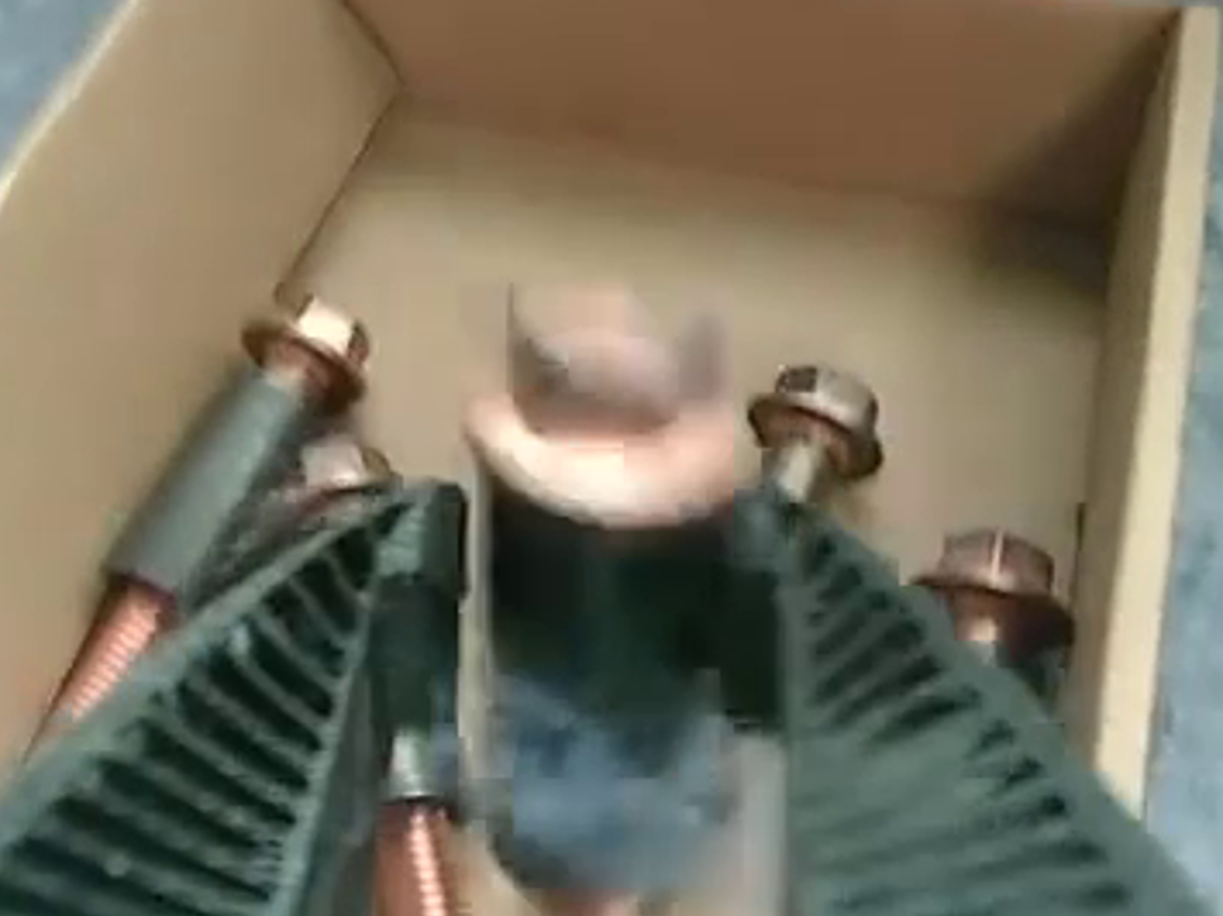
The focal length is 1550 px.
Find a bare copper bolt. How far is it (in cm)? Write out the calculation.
Location: (818, 435)
Edge pixels: (800, 367), (834, 483)
Size in the image = sqrt((834 - 800)**2 + (483 - 367)**2) = 121 px
Physical size ~ 1.7 cm
Depth = focal length * physical size / size in the image = 1550 * 1.7 / 121 = 21.8 cm
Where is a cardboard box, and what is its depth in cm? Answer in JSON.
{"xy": [925, 177], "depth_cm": 25.3}
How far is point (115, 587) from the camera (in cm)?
21.8
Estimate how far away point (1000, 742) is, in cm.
9.5
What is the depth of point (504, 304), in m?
0.254
